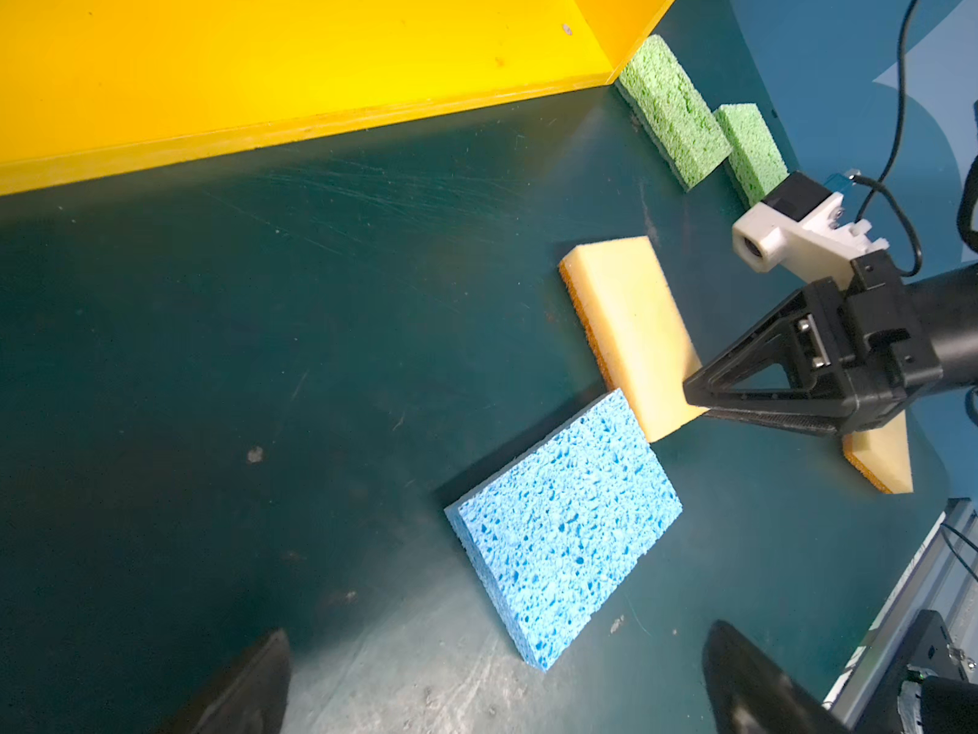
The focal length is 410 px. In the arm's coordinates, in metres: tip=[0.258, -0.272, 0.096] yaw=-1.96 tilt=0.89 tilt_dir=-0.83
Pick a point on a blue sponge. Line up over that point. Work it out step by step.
Blue sponge: at (566, 528)
Spot straight below the gripper: (391, 600)
Error right in the image ≈ 0.078 m
Error up in the image ≈ 0.026 m
Image right, in the arm's axes = (cos(yaw), sin(yaw)) = (cos(-1.96), sin(-1.96)) = (-0.379, -0.925)
Image up, in the arm's axes = (-sin(yaw), cos(yaw)) = (0.925, -0.379)
Move = error right × image right + error up × image up = 0.078 × (-0.379, -0.925) + 0.026 × (0.925, -0.379) = (-0.006, -0.082) m
Goal = tip + move = (0.258, -0.272) + (-0.006, -0.082) = (0.252, -0.354) m
Length of the move = √((-0.006)² + (-0.082)²) = 0.082 m
Lined up before the move (within 0.02 m)? 0.082 ≥ 0.02, so no
